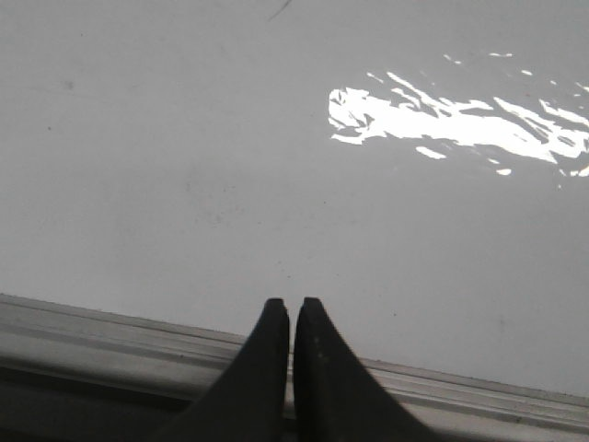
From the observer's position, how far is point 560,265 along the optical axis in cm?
16.9

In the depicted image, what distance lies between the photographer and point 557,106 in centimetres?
18.1

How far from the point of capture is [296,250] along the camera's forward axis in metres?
0.169

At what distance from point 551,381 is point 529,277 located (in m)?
0.036

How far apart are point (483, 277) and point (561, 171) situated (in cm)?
5.2

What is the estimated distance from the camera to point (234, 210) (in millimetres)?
172

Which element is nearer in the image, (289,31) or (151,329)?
(151,329)

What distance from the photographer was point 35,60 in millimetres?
181

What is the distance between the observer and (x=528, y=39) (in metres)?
0.186

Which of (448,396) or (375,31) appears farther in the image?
(375,31)

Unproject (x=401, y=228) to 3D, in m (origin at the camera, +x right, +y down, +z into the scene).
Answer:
(0.040, 0.010, 0.171)

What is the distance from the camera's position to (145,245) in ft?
0.554

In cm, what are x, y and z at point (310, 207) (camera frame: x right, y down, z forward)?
(0.6, 0.2, 17.3)

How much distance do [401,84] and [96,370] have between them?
0.154 metres

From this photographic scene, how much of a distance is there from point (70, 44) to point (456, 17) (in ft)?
0.513

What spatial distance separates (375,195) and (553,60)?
92 mm

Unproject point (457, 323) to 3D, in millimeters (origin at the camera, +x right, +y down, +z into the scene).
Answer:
(59, 44, 165)

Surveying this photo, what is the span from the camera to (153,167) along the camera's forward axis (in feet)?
0.572

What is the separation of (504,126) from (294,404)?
13.5 centimetres

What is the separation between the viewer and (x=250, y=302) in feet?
0.544
